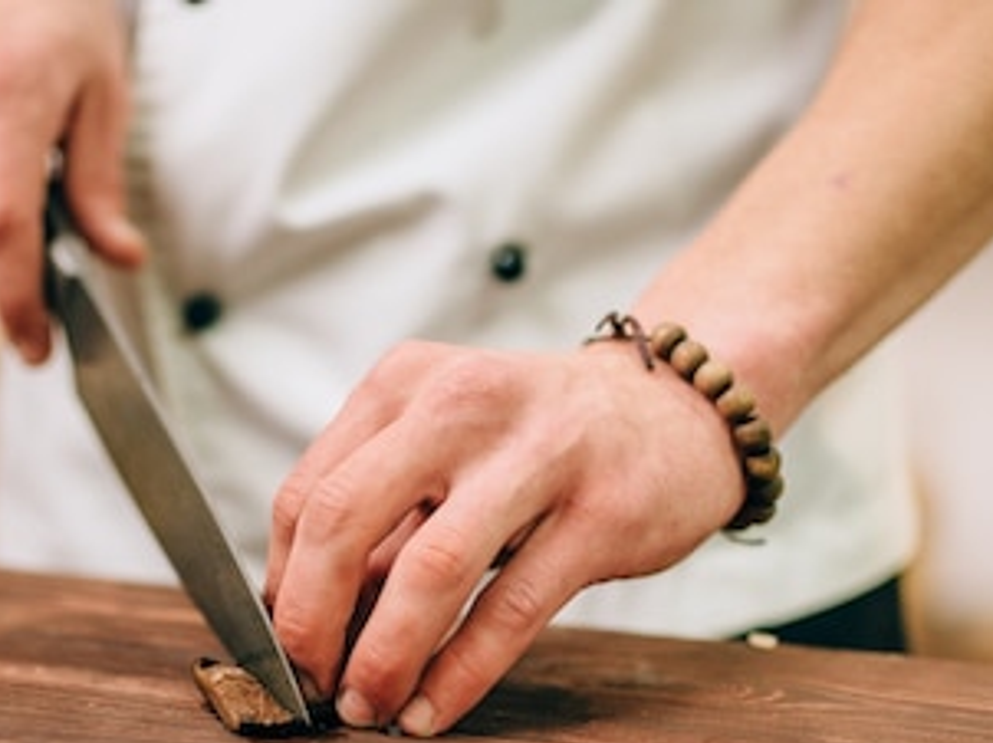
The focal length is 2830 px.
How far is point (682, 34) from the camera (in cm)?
96.4
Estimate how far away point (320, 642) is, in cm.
80.4
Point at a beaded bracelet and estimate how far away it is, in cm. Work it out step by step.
Location: (721, 399)
Edge pixels: (619, 310), (780, 498)
Span in pixels = sqrt((780 - 619)^2 + (498 - 310)^2) = 248 px
True span: about 7.1 cm
Depth = focal length * true span / span in pixels = 2830 * 7.1 / 248 = 81.0 cm
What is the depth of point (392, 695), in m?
0.794
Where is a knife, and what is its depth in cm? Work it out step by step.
Location: (159, 465)
Edge pixels: (54, 182), (297, 721)
Span in pixels = sqrt((297 - 54)^2 + (721 - 182)^2) = 591 px
True span: about 18.3 cm
Depth = focal length * true span / span in pixels = 2830 * 18.3 / 591 = 87.6 cm
